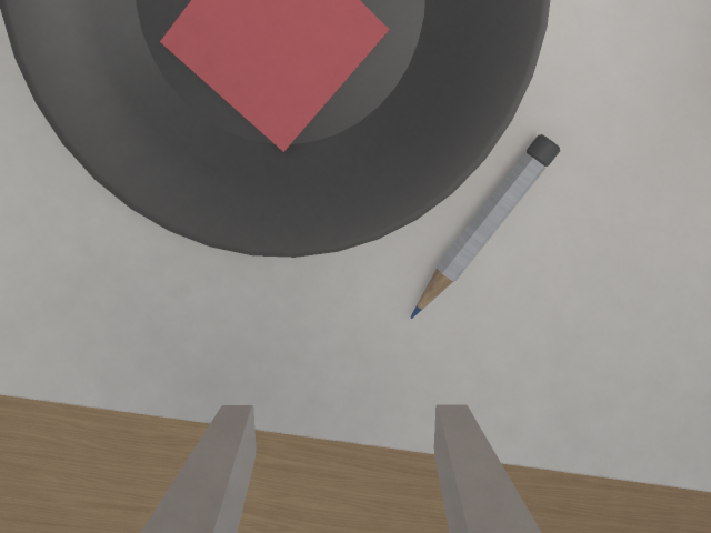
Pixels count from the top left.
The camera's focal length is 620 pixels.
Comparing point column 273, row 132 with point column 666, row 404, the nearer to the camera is point column 273, row 132.
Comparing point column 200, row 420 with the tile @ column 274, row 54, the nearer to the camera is the tile @ column 274, row 54.
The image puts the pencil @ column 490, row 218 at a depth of 23.8 cm.
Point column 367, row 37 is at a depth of 22.0 cm.
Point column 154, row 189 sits 22.9 cm from the camera.
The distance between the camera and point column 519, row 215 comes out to 24.8 cm.
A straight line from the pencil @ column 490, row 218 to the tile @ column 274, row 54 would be 10.0 cm long.
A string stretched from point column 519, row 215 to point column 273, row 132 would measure 10.2 cm.
